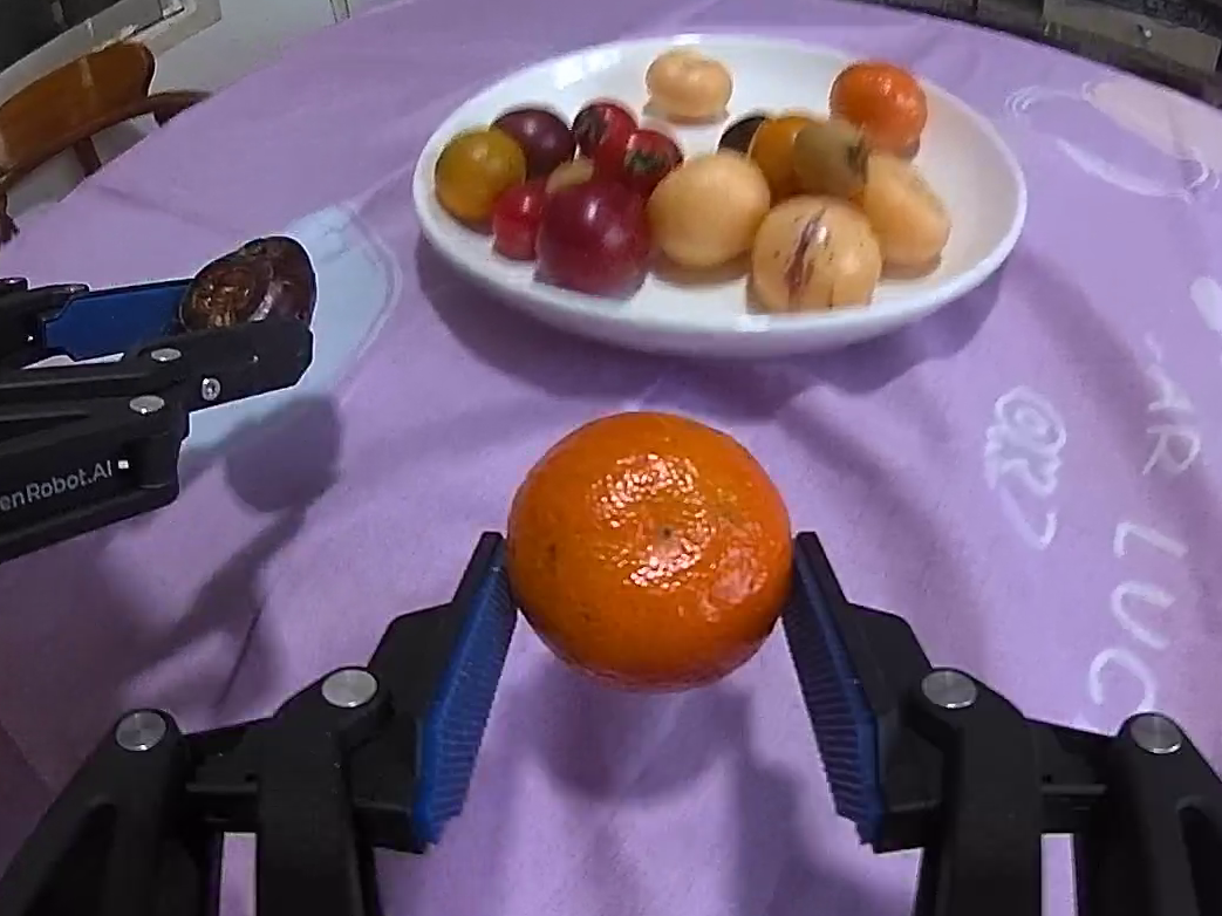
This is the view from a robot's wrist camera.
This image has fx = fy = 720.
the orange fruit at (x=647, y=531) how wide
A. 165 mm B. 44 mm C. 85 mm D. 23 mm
B.
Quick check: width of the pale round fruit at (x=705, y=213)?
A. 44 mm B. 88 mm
A.
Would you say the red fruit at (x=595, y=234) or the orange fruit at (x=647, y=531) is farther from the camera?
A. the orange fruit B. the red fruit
B.
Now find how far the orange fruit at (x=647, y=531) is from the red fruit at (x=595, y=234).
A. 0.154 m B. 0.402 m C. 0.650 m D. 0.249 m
A.
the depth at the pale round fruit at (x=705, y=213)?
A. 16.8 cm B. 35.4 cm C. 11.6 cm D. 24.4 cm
D.
